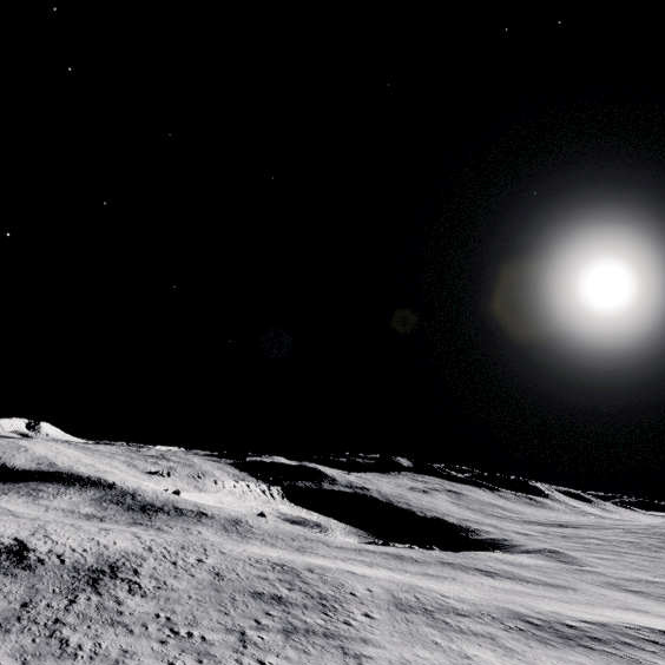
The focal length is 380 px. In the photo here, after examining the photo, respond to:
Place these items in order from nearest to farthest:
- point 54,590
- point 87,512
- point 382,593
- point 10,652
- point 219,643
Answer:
point 10,652 < point 219,643 < point 54,590 < point 382,593 < point 87,512

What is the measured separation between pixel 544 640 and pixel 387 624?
13192mm

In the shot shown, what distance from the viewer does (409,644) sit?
26960 millimetres

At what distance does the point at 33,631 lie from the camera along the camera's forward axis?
75.8 ft

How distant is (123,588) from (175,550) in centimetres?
1329

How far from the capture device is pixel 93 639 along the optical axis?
2288cm

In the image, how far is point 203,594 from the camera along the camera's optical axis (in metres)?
32.3

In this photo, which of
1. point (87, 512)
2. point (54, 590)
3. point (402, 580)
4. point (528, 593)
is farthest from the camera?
point (87, 512)

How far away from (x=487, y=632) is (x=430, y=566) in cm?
4382

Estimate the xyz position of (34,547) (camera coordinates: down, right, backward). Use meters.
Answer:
(20.93, -28.31, -37.47)

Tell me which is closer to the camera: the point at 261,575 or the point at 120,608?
the point at 120,608

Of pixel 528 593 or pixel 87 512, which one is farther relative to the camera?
pixel 87 512

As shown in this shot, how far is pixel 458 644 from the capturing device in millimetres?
27929

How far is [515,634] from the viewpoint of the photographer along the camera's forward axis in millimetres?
31165

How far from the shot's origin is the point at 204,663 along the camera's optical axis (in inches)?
840

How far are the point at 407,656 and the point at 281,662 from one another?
28.4 ft

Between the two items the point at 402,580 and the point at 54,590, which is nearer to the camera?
the point at 54,590

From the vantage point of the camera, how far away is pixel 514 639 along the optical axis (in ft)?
98.8

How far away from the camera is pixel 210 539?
229 ft

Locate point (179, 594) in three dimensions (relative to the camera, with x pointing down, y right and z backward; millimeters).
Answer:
(21922, -12445, -31701)

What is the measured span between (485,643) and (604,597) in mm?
49633

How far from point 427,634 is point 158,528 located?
202ft

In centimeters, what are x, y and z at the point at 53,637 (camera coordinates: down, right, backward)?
(1791, -1609, -2267)
